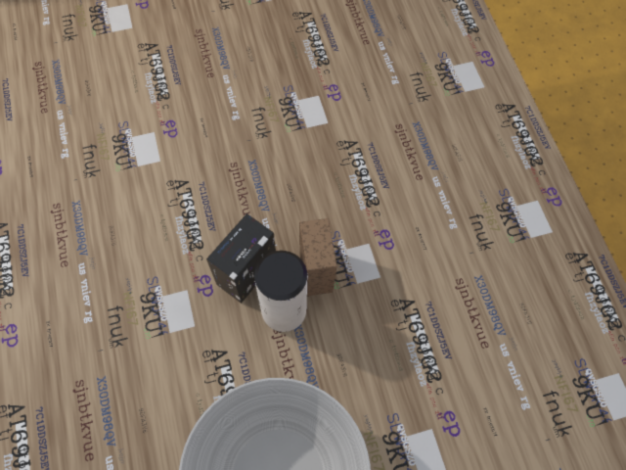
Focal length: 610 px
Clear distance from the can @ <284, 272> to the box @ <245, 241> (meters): 0.02m
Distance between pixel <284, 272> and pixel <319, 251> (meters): 0.07m
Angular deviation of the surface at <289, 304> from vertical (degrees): 0°
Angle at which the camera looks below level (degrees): 67°
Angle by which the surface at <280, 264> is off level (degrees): 0°
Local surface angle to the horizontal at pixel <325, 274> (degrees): 90°
